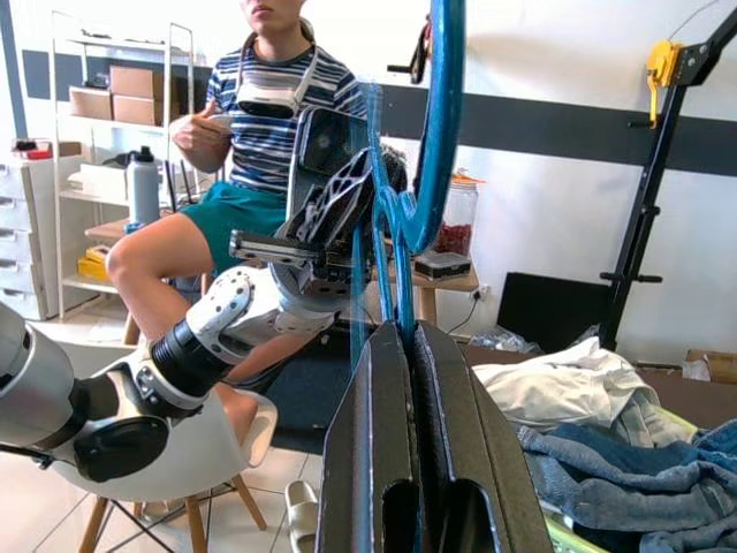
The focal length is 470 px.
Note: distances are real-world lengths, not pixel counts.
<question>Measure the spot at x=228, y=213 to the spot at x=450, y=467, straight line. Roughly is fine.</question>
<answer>I get 1244 mm.</answer>
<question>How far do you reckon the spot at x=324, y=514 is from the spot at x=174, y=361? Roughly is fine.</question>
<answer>Estimated: 295 mm.</answer>
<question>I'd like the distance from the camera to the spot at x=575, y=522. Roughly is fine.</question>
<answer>The depth is 411 mm.</answer>
